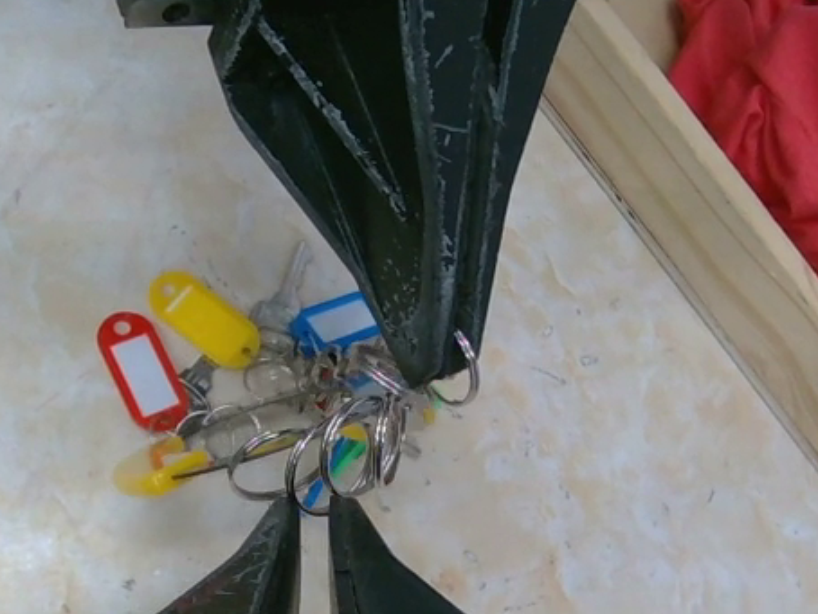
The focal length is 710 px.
Starting from the centre of the picture, which direction leads away from the yellow-tagged key at (x=182, y=301), right or left?
right
Which side of the frame, right or left, holds the red tag at (x=139, y=362)?
left
